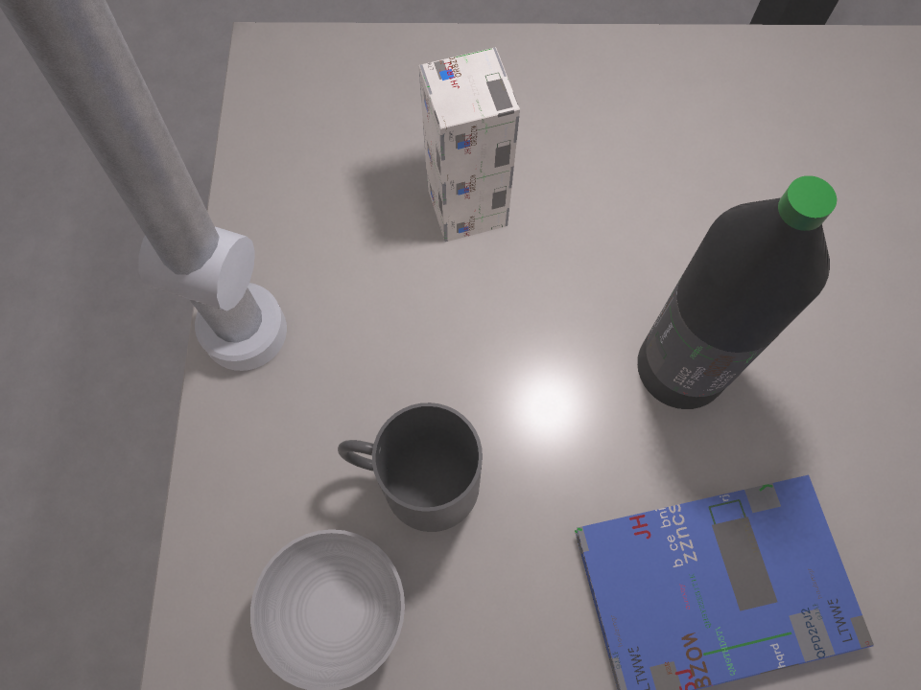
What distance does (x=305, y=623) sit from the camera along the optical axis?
27.30 inches

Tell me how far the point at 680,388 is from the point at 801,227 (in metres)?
0.25

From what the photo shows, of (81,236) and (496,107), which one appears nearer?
(496,107)

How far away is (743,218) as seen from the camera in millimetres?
542

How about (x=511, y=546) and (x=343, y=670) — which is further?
(x=511, y=546)

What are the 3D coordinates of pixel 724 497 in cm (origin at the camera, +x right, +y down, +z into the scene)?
(23.7, 13.7, 72.0)

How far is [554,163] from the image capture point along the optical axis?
34.14 inches

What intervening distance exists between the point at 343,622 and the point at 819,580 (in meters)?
0.41

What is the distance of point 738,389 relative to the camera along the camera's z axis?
774 mm

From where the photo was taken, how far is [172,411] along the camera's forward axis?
172.8 cm

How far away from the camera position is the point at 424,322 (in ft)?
2.62

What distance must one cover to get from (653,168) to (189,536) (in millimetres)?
599

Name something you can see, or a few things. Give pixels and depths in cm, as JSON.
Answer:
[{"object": "box", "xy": [469, 141], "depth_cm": 68.0}, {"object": "mug", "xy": [424, 465], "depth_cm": 74.4}]

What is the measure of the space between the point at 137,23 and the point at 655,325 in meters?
1.92

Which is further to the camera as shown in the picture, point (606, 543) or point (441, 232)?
point (441, 232)

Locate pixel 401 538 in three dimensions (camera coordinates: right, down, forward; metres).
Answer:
(-0.053, 0.175, 0.724)

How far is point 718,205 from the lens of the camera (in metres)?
0.85

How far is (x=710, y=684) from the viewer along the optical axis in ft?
2.18
